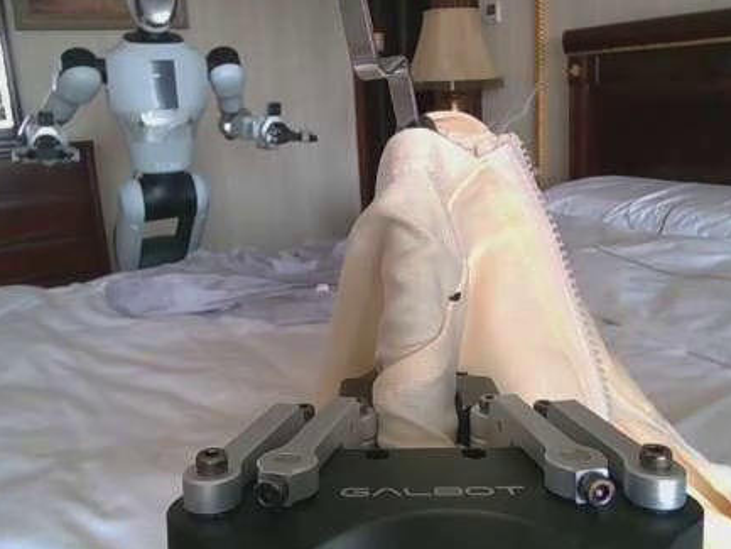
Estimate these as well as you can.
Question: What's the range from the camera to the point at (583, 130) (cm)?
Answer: Looks like 240.9 cm.

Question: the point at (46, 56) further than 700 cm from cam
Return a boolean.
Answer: False

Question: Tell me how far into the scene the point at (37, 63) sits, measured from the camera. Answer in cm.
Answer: Approximately 310.9 cm.

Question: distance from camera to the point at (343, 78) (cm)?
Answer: Looks like 391.1 cm.

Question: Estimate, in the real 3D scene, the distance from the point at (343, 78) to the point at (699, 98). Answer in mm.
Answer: ~2316 mm

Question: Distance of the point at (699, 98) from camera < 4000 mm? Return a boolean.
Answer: True

